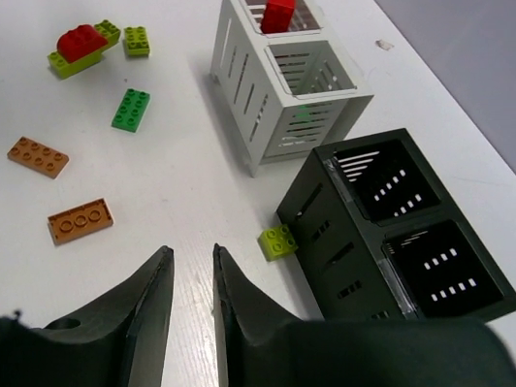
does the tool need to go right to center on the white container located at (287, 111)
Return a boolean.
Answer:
true
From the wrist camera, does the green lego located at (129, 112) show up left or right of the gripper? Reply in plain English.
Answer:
To grasp the green lego located at (129, 112), the jaws have to slide left.
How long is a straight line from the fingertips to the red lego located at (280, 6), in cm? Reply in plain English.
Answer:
Measured at the fingertips, my distance to the red lego located at (280, 6) is 37.7 centimetres.
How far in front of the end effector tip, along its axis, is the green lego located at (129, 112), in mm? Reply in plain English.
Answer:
Measured along the approach axis, the fingertips are short of the green lego located at (129, 112) by 333 millimetres.
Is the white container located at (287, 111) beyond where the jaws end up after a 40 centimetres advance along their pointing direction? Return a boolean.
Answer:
false
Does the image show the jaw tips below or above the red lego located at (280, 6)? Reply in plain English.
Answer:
In the image, the jaw tips are below the red lego located at (280, 6).
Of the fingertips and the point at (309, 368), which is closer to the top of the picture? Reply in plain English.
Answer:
The fingertips are closer to the top edge than the point at (309, 368).
